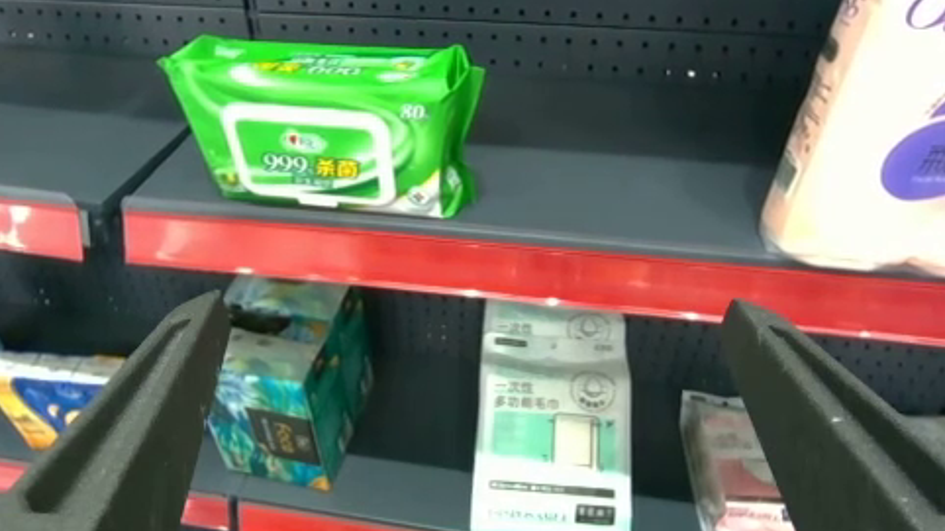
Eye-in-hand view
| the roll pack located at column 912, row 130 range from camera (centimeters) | 34.9 |
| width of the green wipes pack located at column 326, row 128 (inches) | 4.0 |
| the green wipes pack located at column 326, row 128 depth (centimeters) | 39.7 |
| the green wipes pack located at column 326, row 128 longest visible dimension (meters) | 0.180 |
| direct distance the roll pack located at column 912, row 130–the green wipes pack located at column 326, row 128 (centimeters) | 32.9 |
